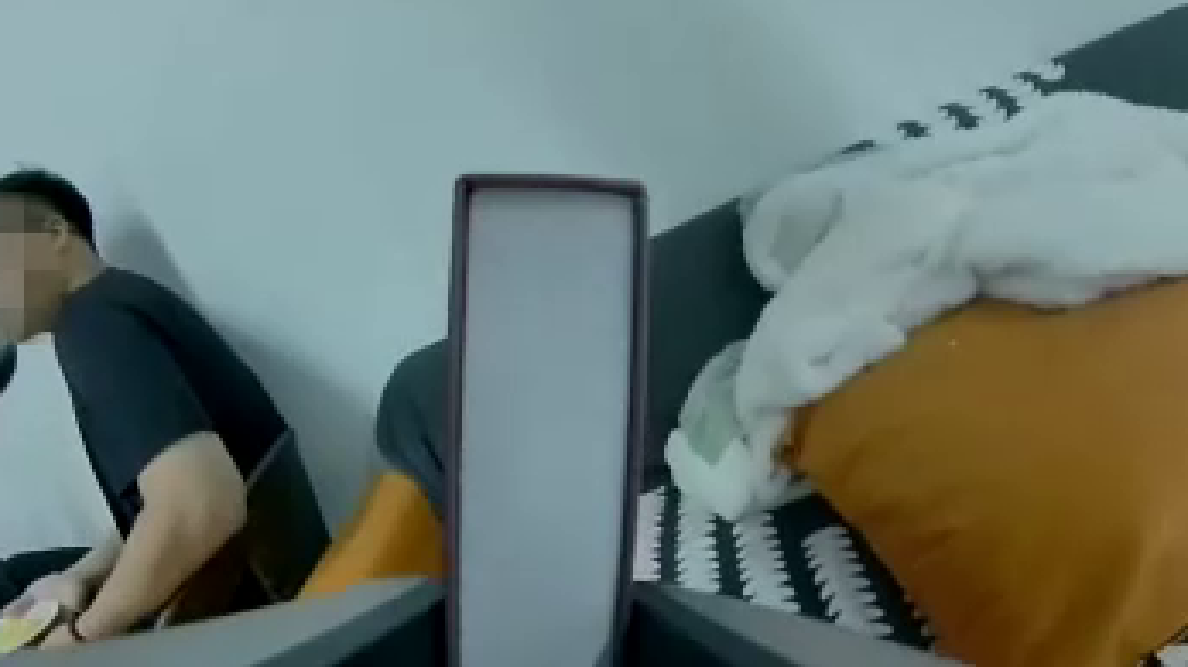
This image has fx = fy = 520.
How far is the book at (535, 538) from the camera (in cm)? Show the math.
True size ≈ 3.3 cm
Edges: (453, 538), (631, 538)
Size in pixels = 631 − 453 = 178 px
Distance from the camera = focal length × true size / size in pixels = 520 × 3.3 / 178 = 9.6 cm
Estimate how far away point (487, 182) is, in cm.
9.2
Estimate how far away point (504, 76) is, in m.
0.596
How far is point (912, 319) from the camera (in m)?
0.399
